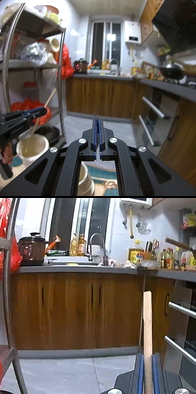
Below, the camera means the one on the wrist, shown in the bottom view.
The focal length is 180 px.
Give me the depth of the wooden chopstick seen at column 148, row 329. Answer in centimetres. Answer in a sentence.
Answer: The estimated depth of the wooden chopstick seen at column 148, row 329 from the camera is 13.3 cm.
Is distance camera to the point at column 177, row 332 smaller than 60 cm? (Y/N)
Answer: N
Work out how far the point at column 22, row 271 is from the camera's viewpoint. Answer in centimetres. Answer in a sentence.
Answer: The point at column 22, row 271 has a depth from the camera of 131.8 cm.
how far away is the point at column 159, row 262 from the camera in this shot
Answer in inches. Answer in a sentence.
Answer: The range from the camera to the point at column 159, row 262 is 64.8 in.
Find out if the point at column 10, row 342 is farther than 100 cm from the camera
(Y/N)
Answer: N
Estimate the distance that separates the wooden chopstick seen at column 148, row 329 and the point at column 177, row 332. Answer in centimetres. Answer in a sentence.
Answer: Going straight from the wooden chopstick seen at column 148, row 329 to the point at column 177, row 332 covers 90.4 cm.
